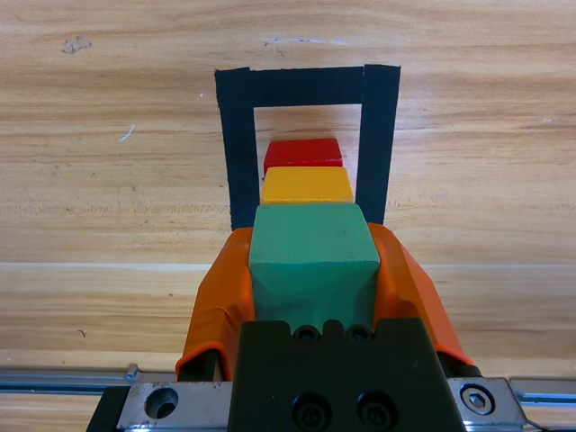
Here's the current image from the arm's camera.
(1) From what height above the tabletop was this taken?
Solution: 8.3 in.
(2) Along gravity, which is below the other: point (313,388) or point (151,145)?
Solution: Point (151,145).
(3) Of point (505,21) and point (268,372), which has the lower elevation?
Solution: Point (505,21).
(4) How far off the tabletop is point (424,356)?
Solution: 6.3 in.
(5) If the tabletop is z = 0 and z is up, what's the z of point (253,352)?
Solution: 6.3 in.
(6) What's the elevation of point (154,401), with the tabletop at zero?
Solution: 6.4 in.
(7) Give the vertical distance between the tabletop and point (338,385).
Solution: 6.5 in.
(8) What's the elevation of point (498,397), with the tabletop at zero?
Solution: 6.3 in.
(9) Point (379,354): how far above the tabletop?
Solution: 6.3 in.
